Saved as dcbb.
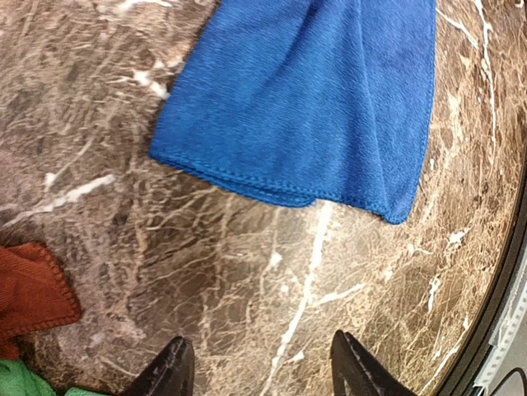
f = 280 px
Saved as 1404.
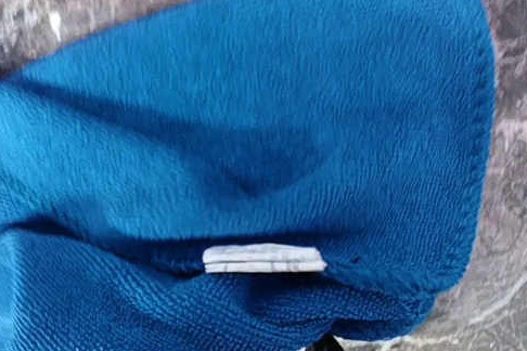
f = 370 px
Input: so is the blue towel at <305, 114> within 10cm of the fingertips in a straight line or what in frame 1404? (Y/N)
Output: Y
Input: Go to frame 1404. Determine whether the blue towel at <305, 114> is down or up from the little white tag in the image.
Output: Up
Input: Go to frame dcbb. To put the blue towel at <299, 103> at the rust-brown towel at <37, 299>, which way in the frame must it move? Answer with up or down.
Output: Down
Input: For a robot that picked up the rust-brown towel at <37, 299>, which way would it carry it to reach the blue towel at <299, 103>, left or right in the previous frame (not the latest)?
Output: Right
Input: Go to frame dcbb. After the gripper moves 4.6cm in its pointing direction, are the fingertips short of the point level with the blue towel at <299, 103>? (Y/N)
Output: Y
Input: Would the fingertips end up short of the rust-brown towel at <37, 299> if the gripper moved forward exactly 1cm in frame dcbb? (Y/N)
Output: Y
